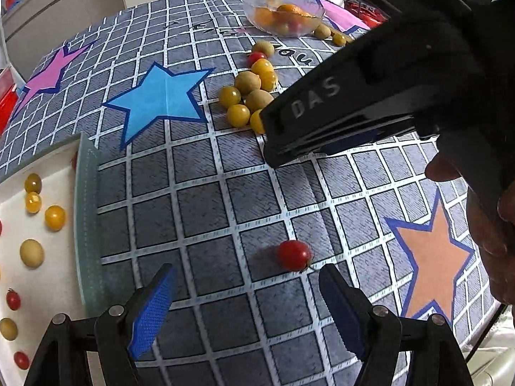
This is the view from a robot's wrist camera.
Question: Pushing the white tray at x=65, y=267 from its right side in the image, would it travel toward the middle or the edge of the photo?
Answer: the edge

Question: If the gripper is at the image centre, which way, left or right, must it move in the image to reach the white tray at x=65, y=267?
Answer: left

